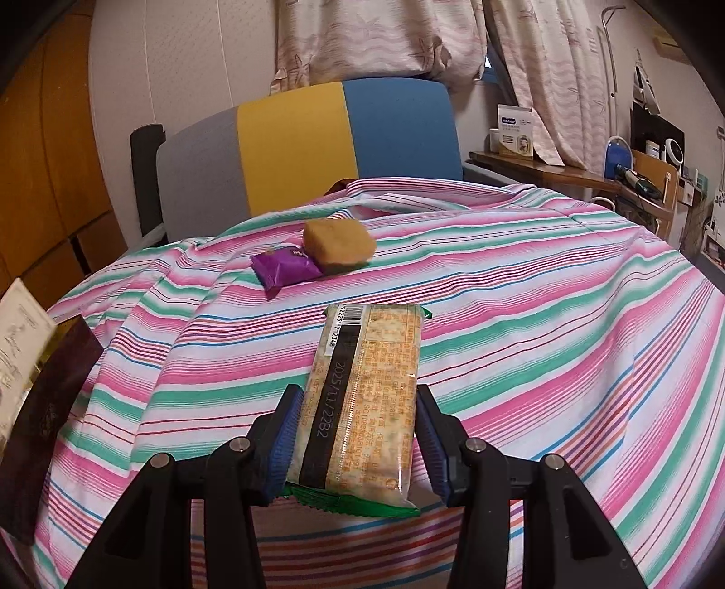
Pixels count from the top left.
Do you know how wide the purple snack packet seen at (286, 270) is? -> Approximately 2.1 inches.
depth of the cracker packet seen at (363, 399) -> The depth is 4.2 inches.
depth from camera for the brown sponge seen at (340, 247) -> Roughly 10.2 inches.
